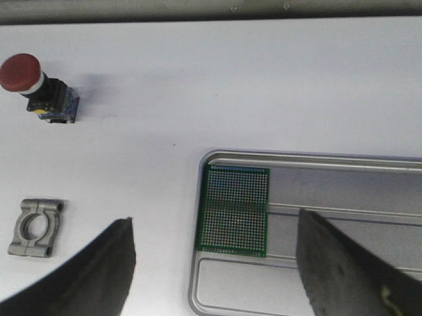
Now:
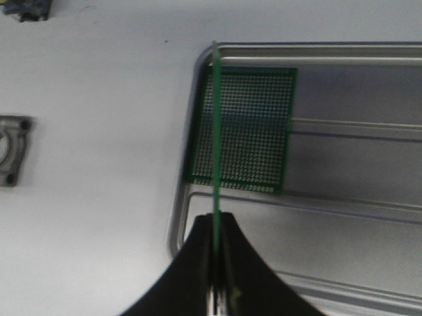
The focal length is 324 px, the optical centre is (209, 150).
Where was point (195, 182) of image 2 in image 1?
[203, 250]
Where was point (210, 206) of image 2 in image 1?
[215, 268]
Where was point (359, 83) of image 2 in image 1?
[310, 180]
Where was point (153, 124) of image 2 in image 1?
[167, 206]
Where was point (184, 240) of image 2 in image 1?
[196, 295]
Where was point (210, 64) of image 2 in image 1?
[209, 163]
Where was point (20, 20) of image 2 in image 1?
[51, 122]
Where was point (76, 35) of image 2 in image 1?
[103, 136]
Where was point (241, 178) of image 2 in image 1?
[236, 246]
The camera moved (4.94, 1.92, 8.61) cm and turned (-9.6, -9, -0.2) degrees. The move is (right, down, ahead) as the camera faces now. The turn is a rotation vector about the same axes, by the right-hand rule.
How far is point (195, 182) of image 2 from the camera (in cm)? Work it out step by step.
In image 1: (203, 250)
Lens distortion: small
With the camera's turn undone = (203, 250) rotated by (9.6, 9, 0.2) degrees = (253, 194)
Disparity in x = 253 - 195 = 58 px
Pixels from centre = 253 - 209 = 44 px
Depth = (focal length * move right - pixels from centre * move ahead) / disparity = (324 * 4.94 - 44 * 8.61) / 58 = (1600.56 - 378.84) / 58 = 1221.72 / 58 = 21.1 cm
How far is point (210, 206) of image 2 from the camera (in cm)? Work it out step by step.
In image 1: (215, 268)
Lens distortion: small
With the camera's turn undone = (215, 268) rotated by (9.6, 9, 0.2) degrees = (265, 211)
Disparity in x = 265 - 210 = 55 px
Pixels from centre = 265 - 209 = 56 px
Depth = (focal length * move right - pixels from centre * move ahead) / disparity = (324 * 4.94 - 56 * 8.61) / 55 = (1600.56 - 482.16) / 55 = 1118.4 / 55 = 20.3 cm
